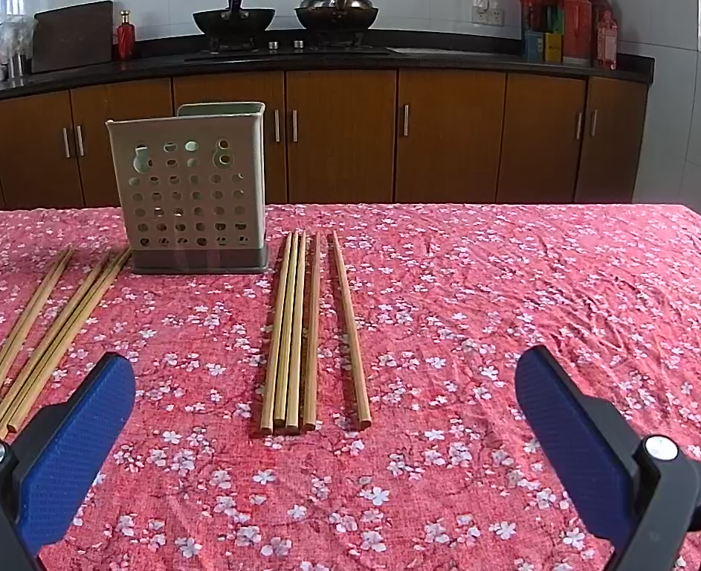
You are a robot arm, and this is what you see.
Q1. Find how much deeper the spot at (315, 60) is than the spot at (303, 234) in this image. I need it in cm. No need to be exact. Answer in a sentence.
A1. Relative to the camera, the spot at (315, 60) is deeper than the spot at (303, 234) by 89 cm.

